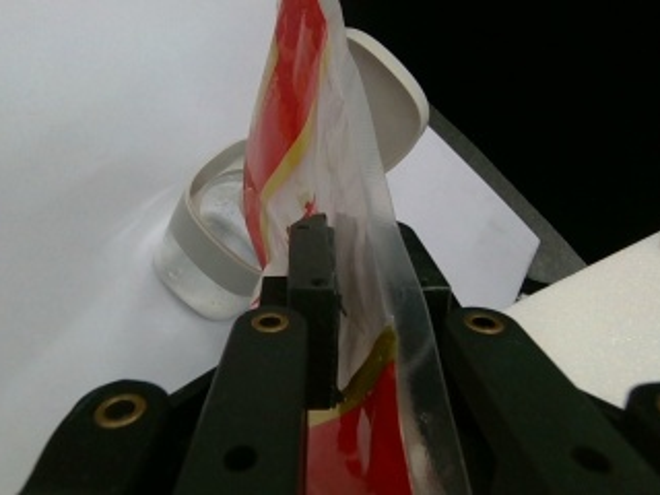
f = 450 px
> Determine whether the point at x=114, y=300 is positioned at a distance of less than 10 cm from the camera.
no
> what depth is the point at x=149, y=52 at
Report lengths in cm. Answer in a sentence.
The point at x=149, y=52 sits about 36.3 cm away.
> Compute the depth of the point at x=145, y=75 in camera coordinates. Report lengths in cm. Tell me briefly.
Close to 35.3 cm.
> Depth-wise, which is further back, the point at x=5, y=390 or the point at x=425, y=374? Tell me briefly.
Probably the point at x=5, y=390.
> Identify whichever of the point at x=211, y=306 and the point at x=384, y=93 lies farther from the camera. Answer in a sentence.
The point at x=211, y=306, it's more distant.
